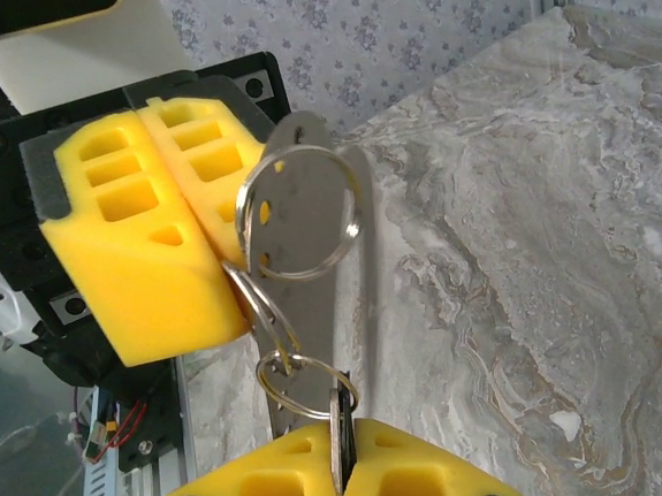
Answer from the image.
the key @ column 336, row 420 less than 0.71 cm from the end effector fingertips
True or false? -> false
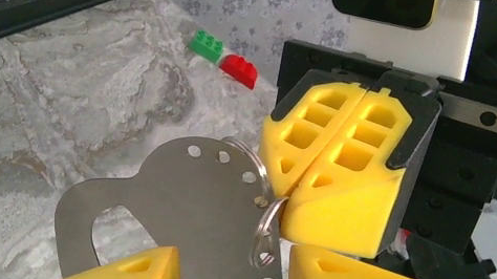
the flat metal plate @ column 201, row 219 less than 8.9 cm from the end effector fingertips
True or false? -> true
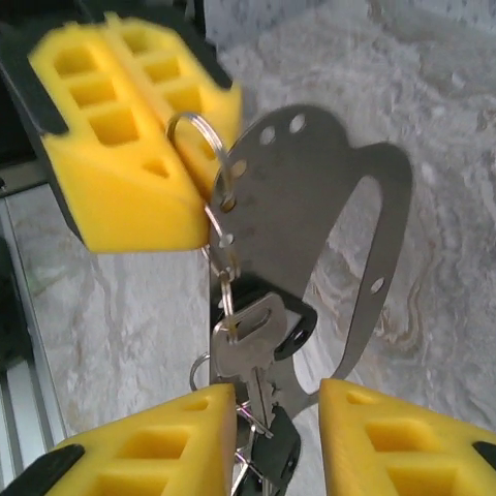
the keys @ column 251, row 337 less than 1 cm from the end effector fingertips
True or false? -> false
